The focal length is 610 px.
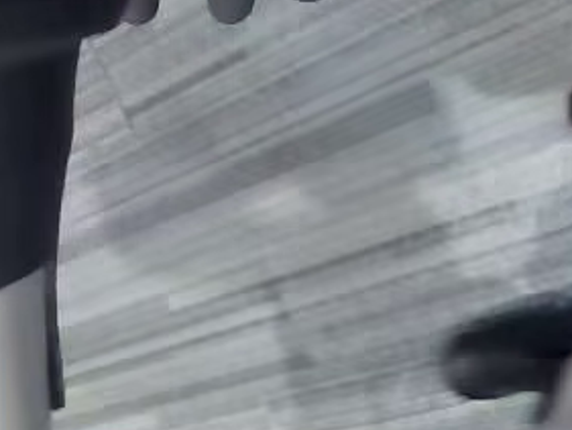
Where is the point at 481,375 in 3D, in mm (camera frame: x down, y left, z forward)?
(136, -163, 602)

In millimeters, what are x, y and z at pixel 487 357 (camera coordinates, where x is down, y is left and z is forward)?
(120, -168, 599)

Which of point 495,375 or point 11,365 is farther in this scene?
point 495,375

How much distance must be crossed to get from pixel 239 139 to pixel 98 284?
0.752 ft

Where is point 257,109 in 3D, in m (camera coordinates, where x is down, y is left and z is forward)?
(-0.101, 0.027, 0.588)

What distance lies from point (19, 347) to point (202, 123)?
54.6cm

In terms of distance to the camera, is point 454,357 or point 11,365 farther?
point 454,357

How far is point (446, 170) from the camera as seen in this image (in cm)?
57.1

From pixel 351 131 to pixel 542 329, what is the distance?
0.226 meters

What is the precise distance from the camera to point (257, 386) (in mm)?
655

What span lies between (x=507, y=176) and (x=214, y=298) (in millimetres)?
290

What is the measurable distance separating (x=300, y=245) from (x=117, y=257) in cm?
19.7

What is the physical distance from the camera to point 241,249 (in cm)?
62.4

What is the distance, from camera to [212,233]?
2.055 feet

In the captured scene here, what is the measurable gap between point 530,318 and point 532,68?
0.688 ft

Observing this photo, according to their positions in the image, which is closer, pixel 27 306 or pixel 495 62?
pixel 27 306

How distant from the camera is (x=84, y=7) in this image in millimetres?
54

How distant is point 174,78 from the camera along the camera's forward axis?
1.947 ft

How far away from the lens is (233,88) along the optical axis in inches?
23.09

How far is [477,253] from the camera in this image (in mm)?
584

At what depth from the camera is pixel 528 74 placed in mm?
542
